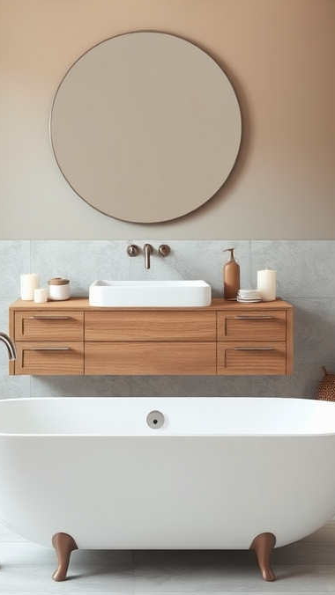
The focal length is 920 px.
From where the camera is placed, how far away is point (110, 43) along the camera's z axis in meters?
4.79

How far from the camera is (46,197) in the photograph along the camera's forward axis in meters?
4.88

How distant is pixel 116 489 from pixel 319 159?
2.49 meters

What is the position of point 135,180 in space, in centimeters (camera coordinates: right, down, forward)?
(-17, -62, 485)

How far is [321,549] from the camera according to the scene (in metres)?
3.51

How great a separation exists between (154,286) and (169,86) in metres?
1.12

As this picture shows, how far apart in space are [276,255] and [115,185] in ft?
3.10

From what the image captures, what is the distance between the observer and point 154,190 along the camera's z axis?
4862mm

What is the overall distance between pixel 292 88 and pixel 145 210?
102cm

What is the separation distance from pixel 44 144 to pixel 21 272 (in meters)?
0.70

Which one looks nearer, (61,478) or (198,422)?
(61,478)

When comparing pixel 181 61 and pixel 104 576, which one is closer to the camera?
pixel 104 576

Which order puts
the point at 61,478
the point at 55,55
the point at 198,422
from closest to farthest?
the point at 61,478 < the point at 198,422 < the point at 55,55

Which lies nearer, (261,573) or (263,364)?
(261,573)

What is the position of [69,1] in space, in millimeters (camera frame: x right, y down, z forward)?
(-523, -1581, 4788)

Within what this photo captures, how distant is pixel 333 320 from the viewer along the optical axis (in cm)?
498

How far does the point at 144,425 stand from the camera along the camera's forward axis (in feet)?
12.8

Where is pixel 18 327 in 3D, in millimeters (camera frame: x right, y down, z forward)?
(-720, 147, 4431)

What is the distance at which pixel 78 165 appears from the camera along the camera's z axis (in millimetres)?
4837

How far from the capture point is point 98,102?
15.8 feet

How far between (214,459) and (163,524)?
0.30m

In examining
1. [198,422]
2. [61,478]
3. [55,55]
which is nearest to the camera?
[61,478]

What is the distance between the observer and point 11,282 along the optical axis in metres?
4.90
